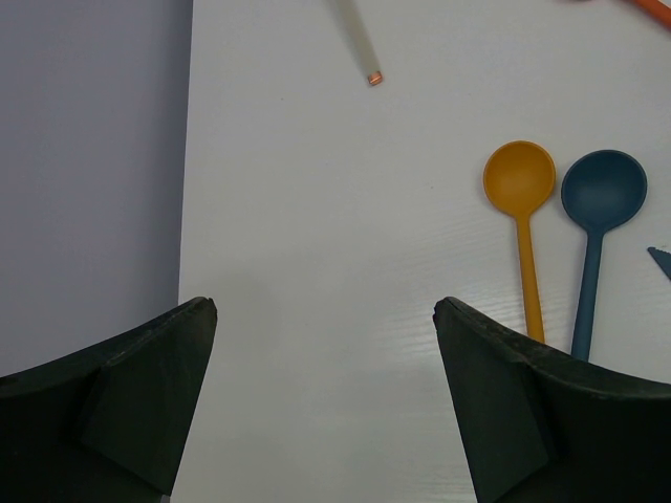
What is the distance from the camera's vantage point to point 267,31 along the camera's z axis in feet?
1.327

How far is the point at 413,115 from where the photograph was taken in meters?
0.308

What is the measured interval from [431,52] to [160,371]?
1.000 feet

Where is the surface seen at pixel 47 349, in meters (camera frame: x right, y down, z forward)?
(-0.206, 0.065, 0.287)

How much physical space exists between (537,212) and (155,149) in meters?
0.358

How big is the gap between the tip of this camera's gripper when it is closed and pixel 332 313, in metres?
0.149

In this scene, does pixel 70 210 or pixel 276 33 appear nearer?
pixel 70 210

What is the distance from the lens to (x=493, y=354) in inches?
3.71

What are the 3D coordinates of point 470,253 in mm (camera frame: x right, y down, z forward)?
(85, -3, 264)

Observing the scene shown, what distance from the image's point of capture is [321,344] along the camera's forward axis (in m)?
0.295

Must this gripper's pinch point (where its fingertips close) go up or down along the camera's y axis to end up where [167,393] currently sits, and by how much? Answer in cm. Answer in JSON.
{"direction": "down", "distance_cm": 2.1}

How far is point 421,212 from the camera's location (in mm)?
286

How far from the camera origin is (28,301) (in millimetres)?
282

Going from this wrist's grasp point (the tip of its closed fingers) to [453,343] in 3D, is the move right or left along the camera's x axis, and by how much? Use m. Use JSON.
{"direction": "right", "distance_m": 0.042}

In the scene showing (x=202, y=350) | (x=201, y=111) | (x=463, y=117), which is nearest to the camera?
(x=202, y=350)

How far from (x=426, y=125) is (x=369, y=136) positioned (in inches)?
1.77

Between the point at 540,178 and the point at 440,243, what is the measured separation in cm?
7.2

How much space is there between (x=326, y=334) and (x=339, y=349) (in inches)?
0.57

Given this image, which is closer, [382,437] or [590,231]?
[590,231]

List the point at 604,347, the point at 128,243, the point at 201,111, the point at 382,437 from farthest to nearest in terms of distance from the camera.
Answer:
the point at 201,111 → the point at 128,243 → the point at 382,437 → the point at 604,347

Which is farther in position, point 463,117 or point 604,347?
point 463,117

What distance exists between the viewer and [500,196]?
258 mm

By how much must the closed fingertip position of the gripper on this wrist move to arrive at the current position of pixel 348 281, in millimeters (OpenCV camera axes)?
(13, 1, 148)

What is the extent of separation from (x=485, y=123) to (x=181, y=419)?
10.24 inches

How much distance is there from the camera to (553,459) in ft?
0.224

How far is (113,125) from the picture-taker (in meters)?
0.373

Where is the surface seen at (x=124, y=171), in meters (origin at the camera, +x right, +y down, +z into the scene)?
(-0.198, -0.079, 0.375)
